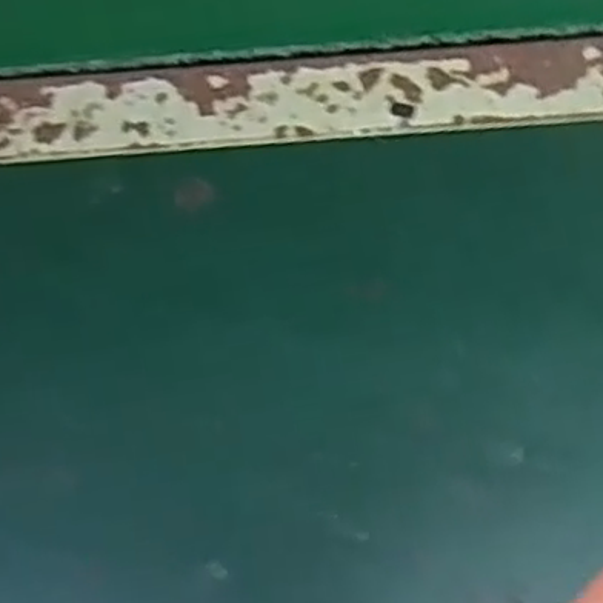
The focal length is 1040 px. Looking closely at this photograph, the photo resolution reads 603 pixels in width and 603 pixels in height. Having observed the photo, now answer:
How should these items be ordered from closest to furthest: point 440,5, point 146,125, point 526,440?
point 526,440 → point 146,125 → point 440,5

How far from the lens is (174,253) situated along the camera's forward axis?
15.61 inches

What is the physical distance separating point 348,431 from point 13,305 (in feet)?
0.44

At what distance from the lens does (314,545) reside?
1.140 feet

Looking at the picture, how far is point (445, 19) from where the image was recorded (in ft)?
2.12

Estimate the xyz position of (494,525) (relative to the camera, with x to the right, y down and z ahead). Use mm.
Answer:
(64, 73, 347)

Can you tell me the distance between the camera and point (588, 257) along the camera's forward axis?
37.9cm

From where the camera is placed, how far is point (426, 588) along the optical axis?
13.43 inches

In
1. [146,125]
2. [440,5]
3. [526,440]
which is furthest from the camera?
[440,5]

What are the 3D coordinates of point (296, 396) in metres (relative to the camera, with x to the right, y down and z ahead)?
(-0.001, 0.032, 0.366)

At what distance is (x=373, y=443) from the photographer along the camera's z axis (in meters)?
0.36

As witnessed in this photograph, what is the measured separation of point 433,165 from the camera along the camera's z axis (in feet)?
1.33

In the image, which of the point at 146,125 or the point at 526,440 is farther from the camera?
the point at 146,125

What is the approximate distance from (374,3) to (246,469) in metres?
0.37

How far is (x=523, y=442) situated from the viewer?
35.6cm

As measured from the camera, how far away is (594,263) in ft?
1.24

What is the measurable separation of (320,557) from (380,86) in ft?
0.62

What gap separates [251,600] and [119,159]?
0.18 m

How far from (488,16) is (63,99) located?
32.0 cm

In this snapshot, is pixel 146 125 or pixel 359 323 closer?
pixel 359 323

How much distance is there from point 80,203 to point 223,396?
10.2 cm

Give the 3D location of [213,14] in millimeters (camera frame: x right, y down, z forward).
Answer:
(-53, -172, 615)
